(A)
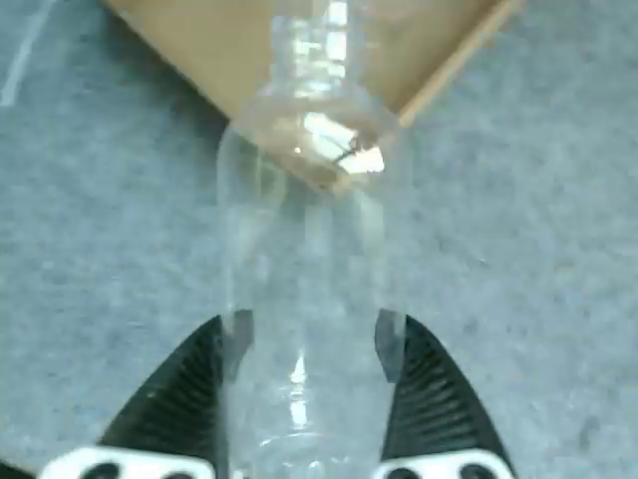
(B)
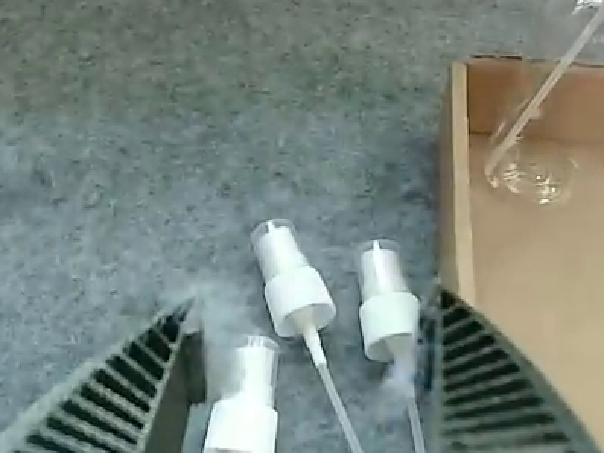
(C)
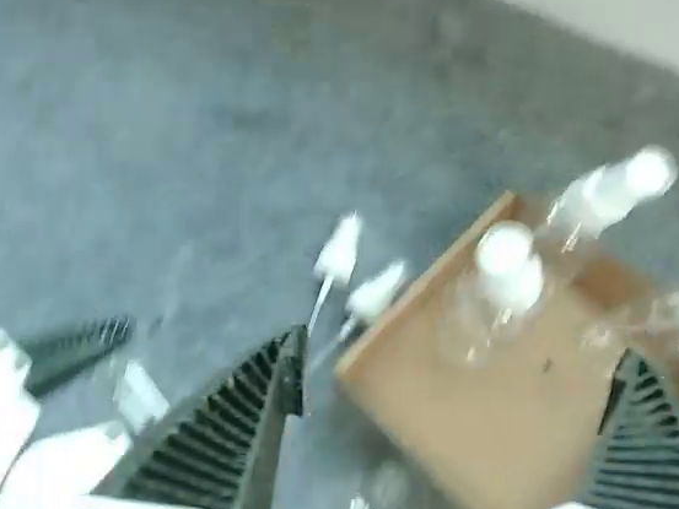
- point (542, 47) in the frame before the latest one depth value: 9.3 in
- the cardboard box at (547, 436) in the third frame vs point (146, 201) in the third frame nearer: the cardboard box at (547, 436) in the third frame
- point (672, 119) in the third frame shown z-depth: 14.7 in
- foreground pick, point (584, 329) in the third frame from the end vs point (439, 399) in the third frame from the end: point (439, 399) in the third frame from the end
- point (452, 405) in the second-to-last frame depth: 3.9 in
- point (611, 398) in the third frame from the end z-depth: 11.0 in
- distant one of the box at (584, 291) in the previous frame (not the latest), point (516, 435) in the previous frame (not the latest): the box at (584, 291) in the previous frame (not the latest)
